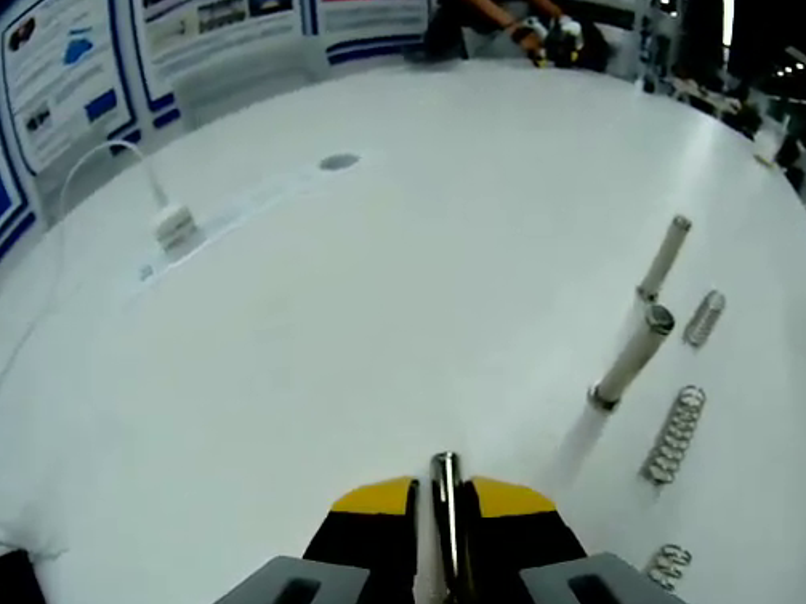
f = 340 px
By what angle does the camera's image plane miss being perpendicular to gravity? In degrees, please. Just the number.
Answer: 43
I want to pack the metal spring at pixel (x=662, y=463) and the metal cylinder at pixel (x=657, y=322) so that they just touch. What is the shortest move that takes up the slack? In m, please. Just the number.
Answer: 0.025
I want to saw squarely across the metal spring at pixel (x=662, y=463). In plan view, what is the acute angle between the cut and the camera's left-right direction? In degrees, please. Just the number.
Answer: 49
